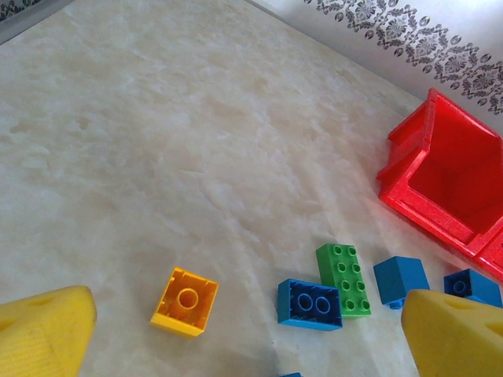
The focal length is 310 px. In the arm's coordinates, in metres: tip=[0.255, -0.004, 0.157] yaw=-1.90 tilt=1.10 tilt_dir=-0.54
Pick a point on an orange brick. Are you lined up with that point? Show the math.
Orange brick: pixel (185, 301)
Spot straight below the gripper: (165, 357)
Gap right in the picture ≈ 0.003 m
Gap up in the picture ≈ 0.029 m
Picture right, in the arm's axes = (cos(yaw), sin(yaw)) = (cos(-1.90), sin(-1.90)) = (-0.323, -0.946)
Picture up, in the arm's axes = (-sin(yaw), cos(yaw)) = (0.946, -0.323)
Move = gap right × picture right + gap up × picture up = 0.003 × (-0.323, -0.946) + 0.029 × (0.946, -0.323) = (0.026, -0.012) m
Goal = tip + move = (0.255, -0.004) + (0.026, -0.012) = (0.281, -0.016) m
Length of the move = √(0.026² + (-0.012)²) = 0.029 m
Lined up (within 0.02 m)? 0.029 ≥ 0.02, so no
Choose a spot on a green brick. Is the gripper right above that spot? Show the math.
Green brick: pixel (343, 280)
Spot straight below the gripper: (165, 357)
Gap right in the picture ≈ 0.138 m
Gap up in the picture ≈ 0.063 m
Picture right, in the arm's axes = (cos(yaw), sin(yaw)) = (cos(-1.90), sin(-1.90)) = (-0.323, -0.946)
Picture up, in the arm's axes = (-sin(yaw), cos(yaw)) = (0.946, -0.323)
Move = gap right × picture right + gap up × picture up = 0.138 × (-0.323, -0.946) + 0.063 × (0.946, -0.323) = (0.015, -0.151) m
Goal = tip + move = (0.255, -0.004) + (0.015, -0.151) = (0.270, -0.155) m
Length of the move = √(0.015² + (-0.151)²) = 0.152 m
Lined up (within 0.02 m)? 0.152 ≥ 0.02, so no
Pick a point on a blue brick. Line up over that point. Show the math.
Blue brick: pixel (309, 303)
Spot straight below the gripper: (165, 357)
Gap right in the picture ≈ 0.103 m
Gap up in the picture ≈ 0.042 m
Picture right, in the arm's axes = (cos(yaw), sin(yaw)) = (cos(-1.90), sin(-1.90)) = (-0.323, -0.946)
Picture up, in the arm's axes = (-sin(yaw), cos(yaw)) = (0.946, -0.323)
Move = gap right × picture right + gap up × picture up = 0.103 × (-0.323, -0.946) + 0.042 × (0.946, -0.323) = (0.006, -0.111) m
Goal = tip + move = (0.255, -0.004) + (0.006, -0.111) = (0.261, -0.115) m
Length of the move = √(0.006² + (-0.111)²) = 0.111 m
Lined up already (within 0.02 m)? 0.111 ≥ 0.02, so no
